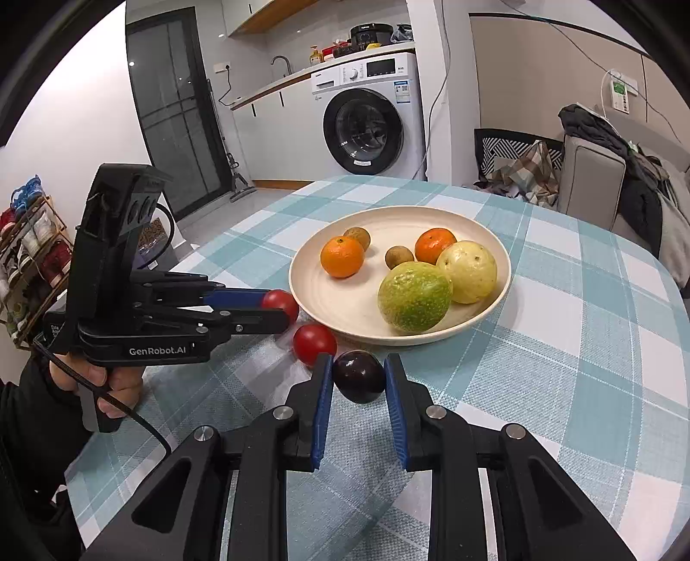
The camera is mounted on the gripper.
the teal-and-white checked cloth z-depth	15.6 centimetres.
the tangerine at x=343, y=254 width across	3.9 centimetres.
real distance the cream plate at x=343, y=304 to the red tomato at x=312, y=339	6.0 centimetres.
